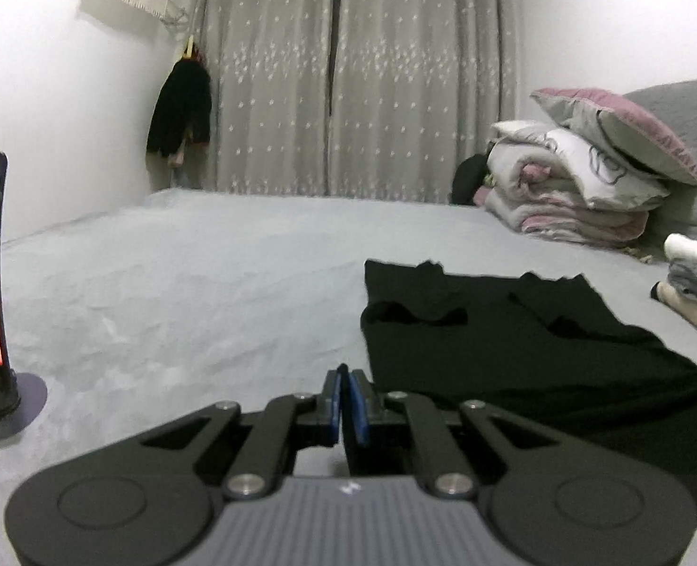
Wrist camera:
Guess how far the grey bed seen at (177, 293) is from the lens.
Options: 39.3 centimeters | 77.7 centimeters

39.3 centimeters

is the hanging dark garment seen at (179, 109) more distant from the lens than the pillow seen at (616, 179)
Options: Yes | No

Yes

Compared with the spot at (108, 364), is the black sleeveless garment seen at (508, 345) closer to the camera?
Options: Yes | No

No

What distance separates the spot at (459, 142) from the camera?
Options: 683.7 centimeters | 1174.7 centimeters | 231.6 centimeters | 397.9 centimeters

231.6 centimeters

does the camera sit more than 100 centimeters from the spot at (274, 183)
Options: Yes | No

Yes

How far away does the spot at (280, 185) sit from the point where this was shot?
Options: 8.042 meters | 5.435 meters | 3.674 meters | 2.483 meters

2.483 meters

